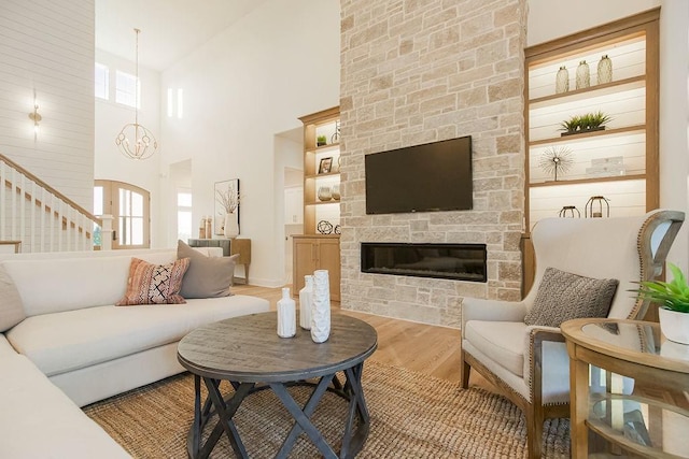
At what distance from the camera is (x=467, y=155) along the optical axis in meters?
3.29

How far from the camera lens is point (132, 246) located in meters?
8.02

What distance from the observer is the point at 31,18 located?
4.93 m

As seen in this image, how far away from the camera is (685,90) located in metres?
2.03

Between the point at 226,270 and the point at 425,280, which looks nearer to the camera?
the point at 226,270

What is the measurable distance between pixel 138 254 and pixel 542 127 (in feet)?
13.2

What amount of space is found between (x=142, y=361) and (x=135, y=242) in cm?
730

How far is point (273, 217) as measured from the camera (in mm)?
5910

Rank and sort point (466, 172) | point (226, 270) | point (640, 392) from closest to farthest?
point (640, 392) < point (226, 270) < point (466, 172)

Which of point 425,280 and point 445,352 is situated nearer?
point 445,352

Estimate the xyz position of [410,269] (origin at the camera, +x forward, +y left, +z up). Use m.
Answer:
(3.78, -0.76, -0.46)

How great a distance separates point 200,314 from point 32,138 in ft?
16.4

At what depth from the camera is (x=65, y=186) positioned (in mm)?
5227

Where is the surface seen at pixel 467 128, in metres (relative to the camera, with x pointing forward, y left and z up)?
(3.32, -1.24, 1.02)

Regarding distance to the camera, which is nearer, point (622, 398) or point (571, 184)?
point (622, 398)

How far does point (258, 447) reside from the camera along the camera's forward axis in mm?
1446

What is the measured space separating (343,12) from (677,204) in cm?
409

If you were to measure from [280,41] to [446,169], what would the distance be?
4276mm

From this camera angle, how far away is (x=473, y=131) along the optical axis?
329cm

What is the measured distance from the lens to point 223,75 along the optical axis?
691cm

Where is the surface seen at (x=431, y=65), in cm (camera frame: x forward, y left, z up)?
(356, -94, 178)

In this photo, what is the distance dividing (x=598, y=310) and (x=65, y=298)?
3.10 meters

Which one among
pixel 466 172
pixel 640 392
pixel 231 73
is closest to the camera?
pixel 640 392
